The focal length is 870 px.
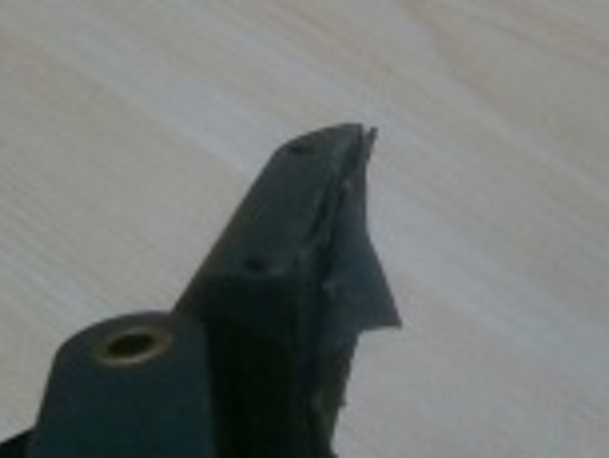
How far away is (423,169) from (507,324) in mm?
45

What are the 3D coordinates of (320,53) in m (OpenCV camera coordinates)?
(0.005, -0.047, 0.233)

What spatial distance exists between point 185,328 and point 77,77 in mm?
186

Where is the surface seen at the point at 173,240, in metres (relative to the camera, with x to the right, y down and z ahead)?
(-0.029, 0.002, 0.211)

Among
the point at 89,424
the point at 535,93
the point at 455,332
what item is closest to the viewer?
the point at 89,424

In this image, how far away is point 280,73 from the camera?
23.2 cm

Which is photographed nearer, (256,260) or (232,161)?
(256,260)

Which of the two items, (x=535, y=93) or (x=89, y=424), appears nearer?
(x=89, y=424)

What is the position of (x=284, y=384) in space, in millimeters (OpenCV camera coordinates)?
(-1, 13, 76)

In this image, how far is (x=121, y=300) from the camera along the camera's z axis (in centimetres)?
20.5

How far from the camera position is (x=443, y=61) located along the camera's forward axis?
8.78 inches

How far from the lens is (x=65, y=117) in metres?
0.239

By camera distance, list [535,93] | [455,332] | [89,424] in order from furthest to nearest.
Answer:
[535,93] → [455,332] → [89,424]

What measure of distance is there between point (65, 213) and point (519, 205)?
0.108m

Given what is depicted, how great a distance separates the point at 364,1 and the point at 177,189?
74mm

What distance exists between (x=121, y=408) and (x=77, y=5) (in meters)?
0.217

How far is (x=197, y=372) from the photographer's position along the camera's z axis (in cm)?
6.9

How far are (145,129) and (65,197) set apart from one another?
0.083 feet

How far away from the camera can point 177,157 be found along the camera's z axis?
8.84 inches

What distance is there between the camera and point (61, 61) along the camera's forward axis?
0.822 feet

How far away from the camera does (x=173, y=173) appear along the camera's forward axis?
0.727ft

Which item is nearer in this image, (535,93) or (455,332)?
(455,332)

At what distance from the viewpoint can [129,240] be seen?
21.4cm
